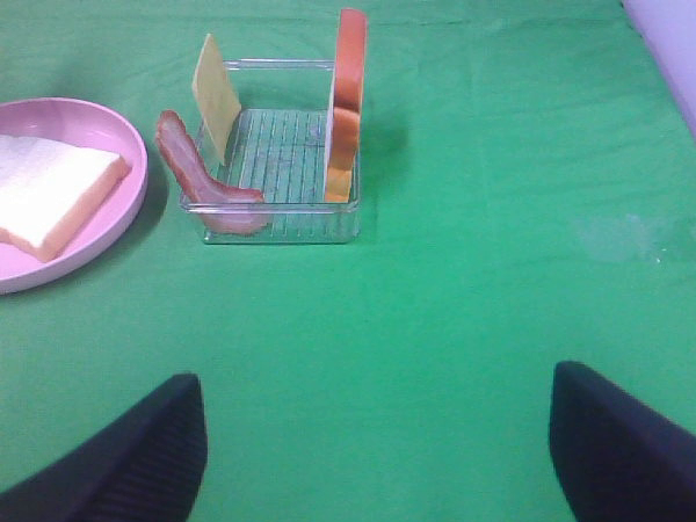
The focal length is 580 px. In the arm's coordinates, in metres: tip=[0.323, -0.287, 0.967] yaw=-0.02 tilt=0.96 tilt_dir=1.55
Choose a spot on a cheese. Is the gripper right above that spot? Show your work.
Cheese: at (55, 182)
Spot straight below the gripper: below the image
Offset right in the image ≈ -0.241 m
Offset up in the image ≈ 0.267 m
Image right, in the arm's axes = (cos(yaw), sin(yaw)) = (cos(-0.02), sin(-0.02)) = (1.000, -0.020)
Image up, in the arm's axes = (-sin(yaw), cos(yaw)) = (0.020, 1.000)
Move = offset right × image right + offset up × image up = -0.241 × (1.000, -0.020) + 0.267 × (0.020, 1.000) = (-0.236, 0.272) m
New position = tip + move = (0.323, -0.287) + (-0.236, 0.272) = (0.087, -0.015) m
Distance to move = √((-0.236)² + 0.272²) = 0.360 m
Lined up (within 0.02 m)? 0.360 ≥ 0.02, so no
